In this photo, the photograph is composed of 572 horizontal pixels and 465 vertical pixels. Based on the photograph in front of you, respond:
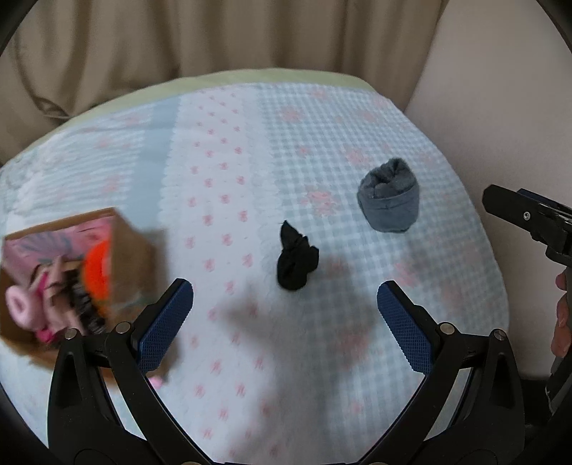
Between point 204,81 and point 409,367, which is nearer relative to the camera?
point 409,367

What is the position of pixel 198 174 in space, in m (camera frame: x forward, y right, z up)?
(0.295, -0.125, 0.068)

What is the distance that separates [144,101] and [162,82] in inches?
6.19

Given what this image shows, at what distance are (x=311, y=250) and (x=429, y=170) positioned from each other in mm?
295

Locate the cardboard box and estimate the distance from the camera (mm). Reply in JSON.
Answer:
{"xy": [135, 250], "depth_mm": 185}

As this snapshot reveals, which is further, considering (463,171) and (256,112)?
(463,171)

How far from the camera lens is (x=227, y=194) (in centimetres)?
28.2

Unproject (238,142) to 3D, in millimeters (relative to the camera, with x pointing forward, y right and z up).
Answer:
(332, -76, 126)

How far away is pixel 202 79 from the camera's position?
449mm

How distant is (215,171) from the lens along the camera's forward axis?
11.77 inches

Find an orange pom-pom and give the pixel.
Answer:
(94, 274)

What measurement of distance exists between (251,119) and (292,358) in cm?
37.3

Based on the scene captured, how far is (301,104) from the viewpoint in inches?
15.85

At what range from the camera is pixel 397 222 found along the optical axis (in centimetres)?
24.6

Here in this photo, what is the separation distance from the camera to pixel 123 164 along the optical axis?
29.6 centimetres

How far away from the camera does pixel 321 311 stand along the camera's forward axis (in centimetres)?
22.0

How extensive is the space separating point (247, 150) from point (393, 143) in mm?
271

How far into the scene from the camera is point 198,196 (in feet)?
0.91

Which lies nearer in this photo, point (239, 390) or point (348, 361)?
point (239, 390)

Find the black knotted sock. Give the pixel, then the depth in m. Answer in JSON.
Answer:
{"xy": [296, 263], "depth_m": 0.217}
